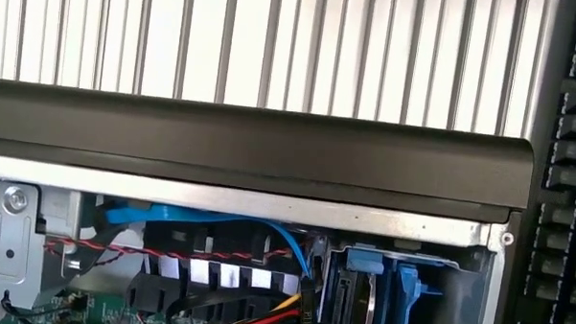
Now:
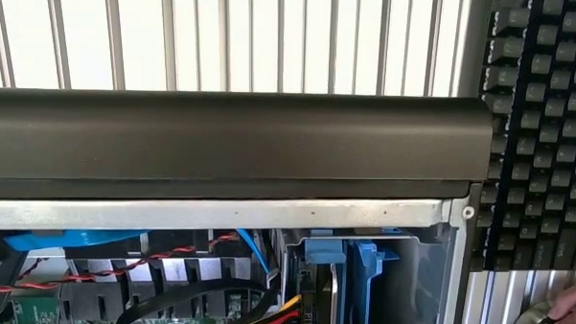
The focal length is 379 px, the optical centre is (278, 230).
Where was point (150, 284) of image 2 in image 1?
[206, 287]
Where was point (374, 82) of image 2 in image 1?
hidden
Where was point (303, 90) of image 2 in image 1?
hidden
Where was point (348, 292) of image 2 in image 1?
[388, 323]
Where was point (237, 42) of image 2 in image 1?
[319, 102]
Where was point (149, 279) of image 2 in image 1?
[205, 282]
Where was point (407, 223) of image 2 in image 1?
[445, 240]
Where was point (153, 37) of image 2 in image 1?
[250, 93]
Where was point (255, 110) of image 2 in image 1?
[319, 126]
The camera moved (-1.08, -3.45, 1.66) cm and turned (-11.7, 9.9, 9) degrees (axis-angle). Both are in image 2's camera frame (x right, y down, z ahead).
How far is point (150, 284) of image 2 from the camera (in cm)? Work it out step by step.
In image 1: (206, 287)
Lens distortion: small
Without the rotation = (206, 287) rotated by (11.7, -9.9, -9) degrees = (141, 226)
Shift in y = 226 - 284 = -58 px
Pixels from centre = 226 - 230 = -4 px
Depth = (focal length * move down - pixels from centre * move ahead) / shift = (379 * (-3.45) - (-4) * 1.66) / (-58) = (-1307.55 - (-6.64)) / (-58) = -1300.91 / (-58) = 22.4 cm
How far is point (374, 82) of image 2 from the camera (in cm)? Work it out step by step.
In image 1: hidden, so can't triangulate
Depth ≈ 29.9 cm
